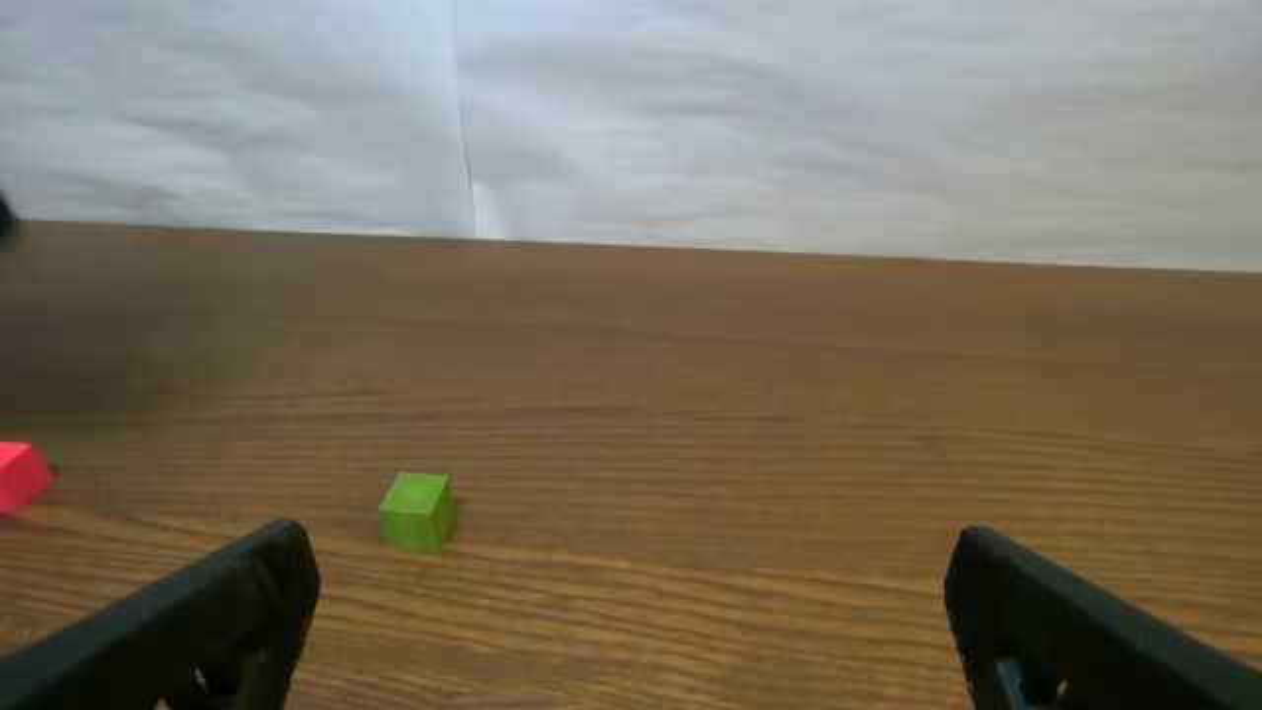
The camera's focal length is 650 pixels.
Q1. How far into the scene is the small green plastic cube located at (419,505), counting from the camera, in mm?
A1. Approximately 308 millimetres.

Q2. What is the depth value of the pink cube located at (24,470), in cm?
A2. Roughly 34.0 centimetres from the viewpoint.

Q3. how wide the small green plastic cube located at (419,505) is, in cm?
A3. It's about 3.6 centimetres across.

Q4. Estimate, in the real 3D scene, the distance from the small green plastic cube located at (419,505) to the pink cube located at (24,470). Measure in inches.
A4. 8.8 inches or so.

